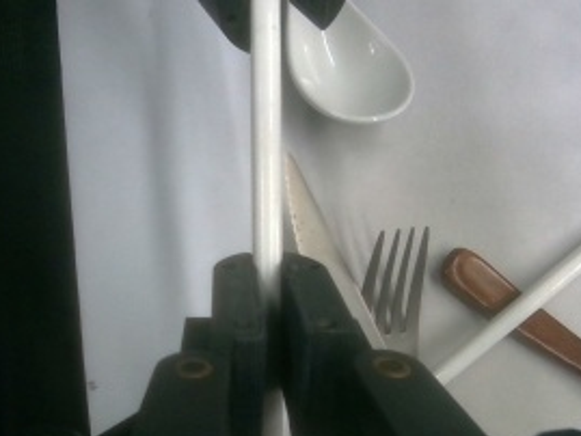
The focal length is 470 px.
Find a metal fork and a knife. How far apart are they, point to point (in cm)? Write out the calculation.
Metal fork: at (398, 324), depth ≈ 17.0 cm
Knife: at (309, 232), depth ≈ 15.7 cm
Gap across the image ≈ 4.8 cm
Depth gap = 17.0 − 15.7 = 1.3 cm
Distance = √(gap across the image² + depth gap²) = √(4.8² + 1.3²) = 5.0 cm
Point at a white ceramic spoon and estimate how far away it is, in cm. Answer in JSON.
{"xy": [346, 63], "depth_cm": 17.7}
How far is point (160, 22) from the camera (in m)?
0.181
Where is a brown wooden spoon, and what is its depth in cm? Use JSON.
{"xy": [480, 285], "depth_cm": 17.0}
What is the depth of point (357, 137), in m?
0.182
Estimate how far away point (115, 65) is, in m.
0.177
